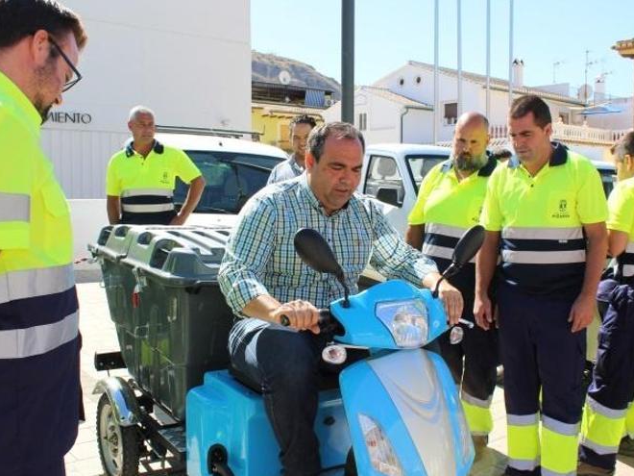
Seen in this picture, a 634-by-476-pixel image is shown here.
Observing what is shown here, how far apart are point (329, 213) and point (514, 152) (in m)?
1.26

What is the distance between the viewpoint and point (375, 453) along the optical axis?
2214 mm

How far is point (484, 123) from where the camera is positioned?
14.6 ft

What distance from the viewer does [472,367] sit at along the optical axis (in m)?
4.34

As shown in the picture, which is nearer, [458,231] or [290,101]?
[458,231]

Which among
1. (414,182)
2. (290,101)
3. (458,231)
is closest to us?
(458,231)

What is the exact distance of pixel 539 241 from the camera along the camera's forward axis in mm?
3539

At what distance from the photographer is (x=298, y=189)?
9.89ft

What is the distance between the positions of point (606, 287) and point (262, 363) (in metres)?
2.41

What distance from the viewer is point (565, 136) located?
99.7 ft

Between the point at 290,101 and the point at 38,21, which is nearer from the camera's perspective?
the point at 38,21

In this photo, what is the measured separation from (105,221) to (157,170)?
272 inches

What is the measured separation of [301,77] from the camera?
38.0 metres

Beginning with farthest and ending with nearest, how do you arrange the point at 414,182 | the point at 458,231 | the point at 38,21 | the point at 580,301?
the point at 414,182 → the point at 458,231 → the point at 580,301 → the point at 38,21

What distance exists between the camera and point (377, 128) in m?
40.0

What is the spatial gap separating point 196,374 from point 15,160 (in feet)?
5.80

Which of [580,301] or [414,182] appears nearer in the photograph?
[580,301]

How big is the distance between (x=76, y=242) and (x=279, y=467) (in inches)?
413

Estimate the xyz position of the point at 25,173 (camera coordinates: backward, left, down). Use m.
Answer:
(-1.66, 0.70, -0.15)

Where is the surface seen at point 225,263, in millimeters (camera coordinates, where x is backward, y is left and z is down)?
(-2817, 374, 102)

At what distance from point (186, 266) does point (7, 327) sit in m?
1.46

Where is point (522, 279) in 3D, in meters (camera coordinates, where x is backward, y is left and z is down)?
(-3.57, -1.07, 0.21)

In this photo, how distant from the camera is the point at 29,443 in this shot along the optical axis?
5.88ft
